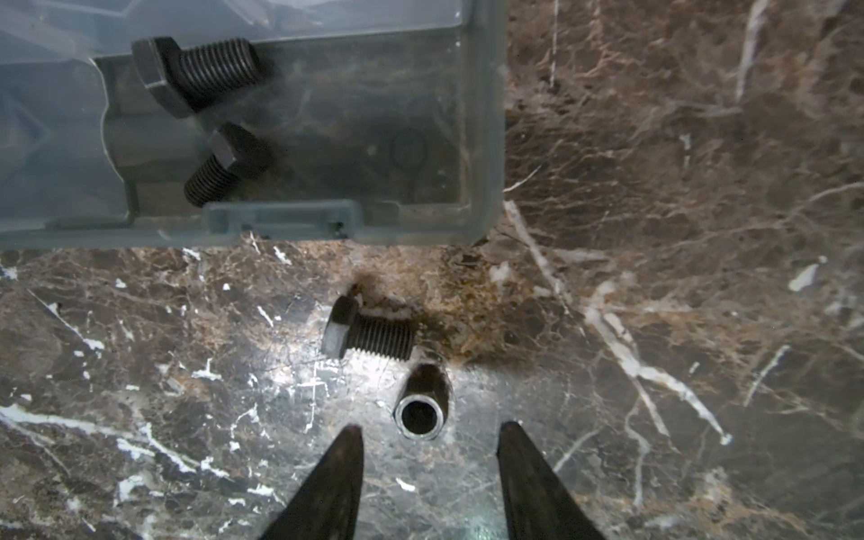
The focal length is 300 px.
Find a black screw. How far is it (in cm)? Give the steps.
Position in the image: (370, 334)
Edge pixels: (328, 320), (412, 349)
Apparent size = √((412 - 328)² + (349 - 320)²) = 89 px
Actual size ≈ 3.4 cm
Depth = focal length · actual size / apparent size = 300 · 3.4 / 89 = 11.5 cm
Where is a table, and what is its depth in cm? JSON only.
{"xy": [700, 327], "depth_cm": 12.1}
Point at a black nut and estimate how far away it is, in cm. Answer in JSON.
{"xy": [421, 408], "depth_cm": 12.9}
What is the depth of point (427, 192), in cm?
11.9
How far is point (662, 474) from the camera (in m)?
0.133
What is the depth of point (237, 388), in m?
0.143
